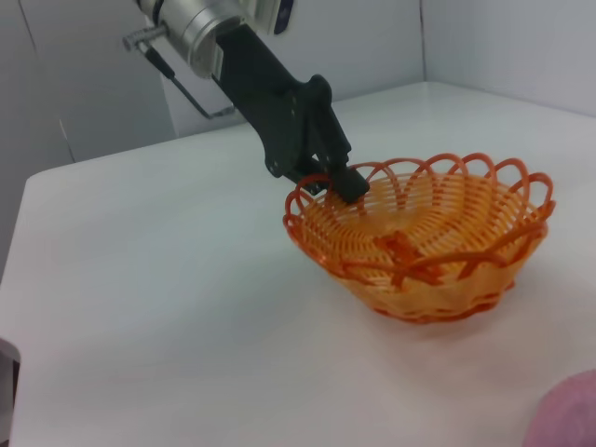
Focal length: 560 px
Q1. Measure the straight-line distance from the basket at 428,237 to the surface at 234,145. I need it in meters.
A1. 0.397m

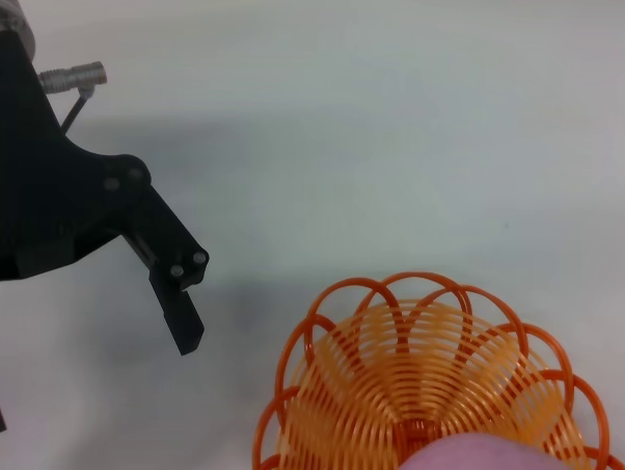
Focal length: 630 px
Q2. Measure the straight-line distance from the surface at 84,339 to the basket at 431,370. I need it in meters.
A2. 0.162m

